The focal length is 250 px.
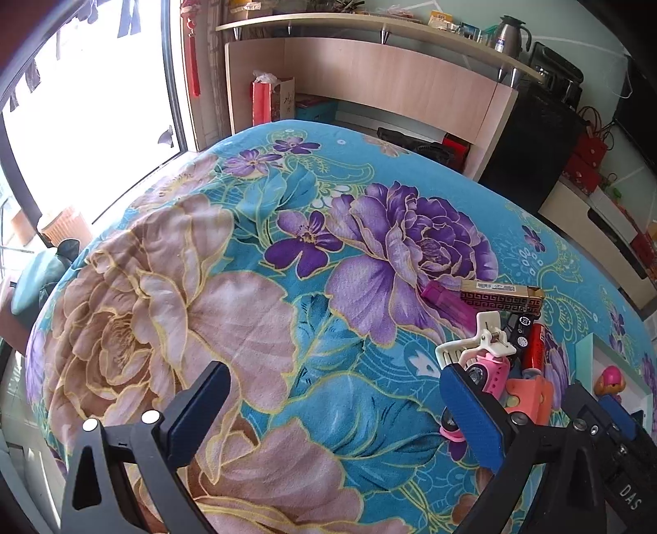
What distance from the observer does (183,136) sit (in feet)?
3.495

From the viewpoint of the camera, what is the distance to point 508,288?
180 millimetres

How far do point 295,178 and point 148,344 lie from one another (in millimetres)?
231

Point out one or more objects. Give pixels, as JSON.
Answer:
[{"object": "bright window", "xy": [82, 123]}]

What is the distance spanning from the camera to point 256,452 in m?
0.126

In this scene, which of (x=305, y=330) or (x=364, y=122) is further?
(x=364, y=122)

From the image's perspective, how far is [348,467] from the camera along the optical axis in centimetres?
12.7

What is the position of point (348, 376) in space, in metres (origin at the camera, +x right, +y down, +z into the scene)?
(0.010, 0.058, 0.161)

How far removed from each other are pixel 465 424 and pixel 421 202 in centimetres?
25.7

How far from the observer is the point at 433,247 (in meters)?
0.238

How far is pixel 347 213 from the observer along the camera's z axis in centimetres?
24.4

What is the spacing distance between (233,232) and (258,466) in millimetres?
187

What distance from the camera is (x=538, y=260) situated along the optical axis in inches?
9.77

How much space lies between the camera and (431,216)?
263 millimetres

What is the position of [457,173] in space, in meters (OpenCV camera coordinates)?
(0.198, -0.184, 0.337)

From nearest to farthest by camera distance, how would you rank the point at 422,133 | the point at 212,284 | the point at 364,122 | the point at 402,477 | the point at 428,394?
the point at 402,477 → the point at 428,394 → the point at 212,284 → the point at 422,133 → the point at 364,122

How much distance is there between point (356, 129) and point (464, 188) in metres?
1.353

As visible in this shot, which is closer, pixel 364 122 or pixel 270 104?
pixel 270 104
